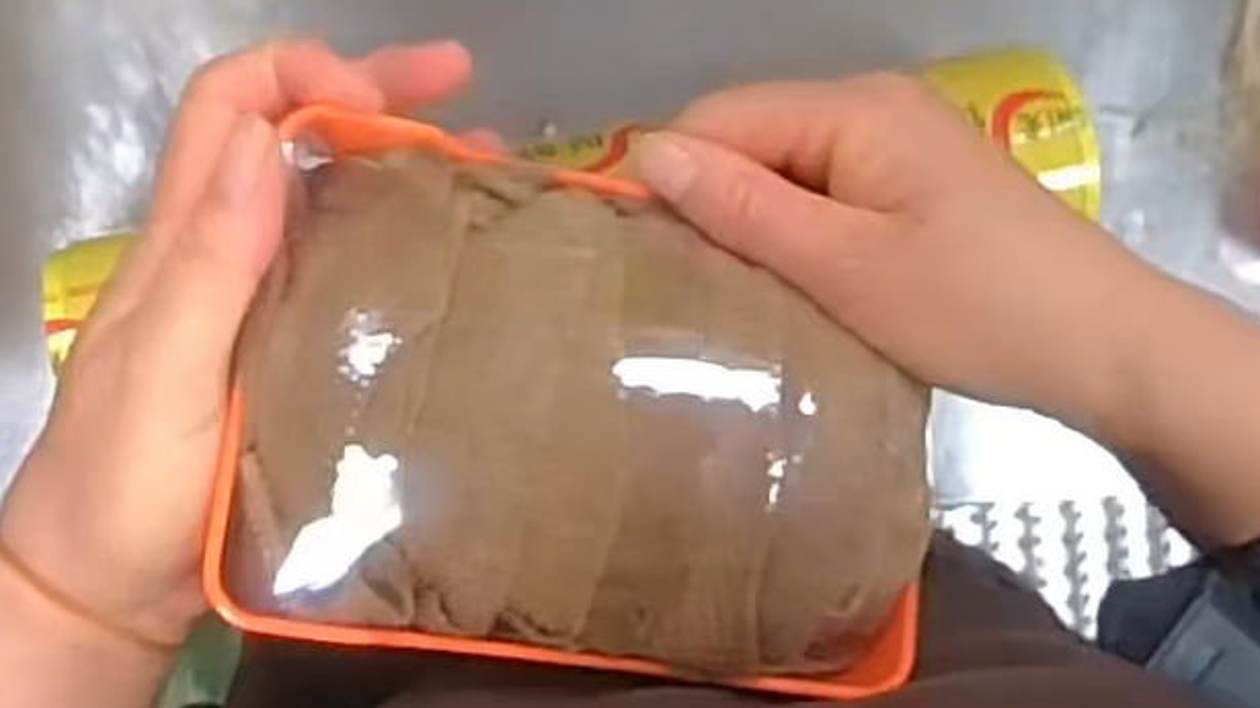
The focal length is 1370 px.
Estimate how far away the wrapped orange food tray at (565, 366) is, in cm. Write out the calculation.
Edges: (230, 378), (930, 465)
Physical size ~ 15.9 cm
Size in pixels = sqrt((930 - 230)**2 + (465 - 378)**2) = 705 px
Distance from the camera = focal length * physical size / size in pixels = 1370 * 15.9 / 705 = 30.9 cm
